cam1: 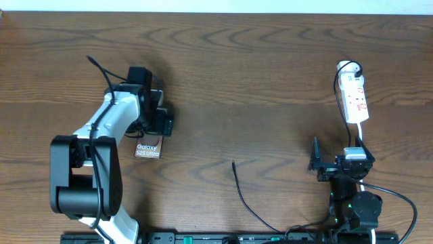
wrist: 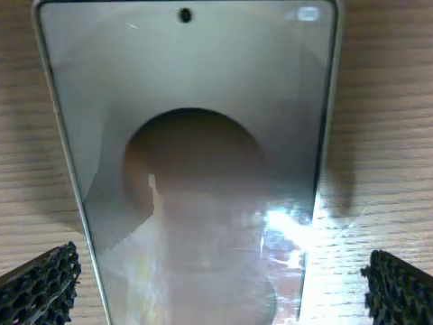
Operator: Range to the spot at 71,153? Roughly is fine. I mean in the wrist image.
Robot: ~4 inches.
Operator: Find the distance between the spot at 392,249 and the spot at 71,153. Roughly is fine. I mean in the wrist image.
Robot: ~5 inches.
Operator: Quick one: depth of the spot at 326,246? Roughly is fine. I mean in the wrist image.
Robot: ~4 inches.
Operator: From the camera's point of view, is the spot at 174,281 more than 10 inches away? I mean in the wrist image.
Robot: No.
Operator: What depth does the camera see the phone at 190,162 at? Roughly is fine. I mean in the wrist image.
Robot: ~4 inches.
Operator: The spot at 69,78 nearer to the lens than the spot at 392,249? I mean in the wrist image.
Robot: Yes.
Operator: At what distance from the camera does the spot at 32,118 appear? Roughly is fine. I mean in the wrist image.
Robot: ~4 inches.
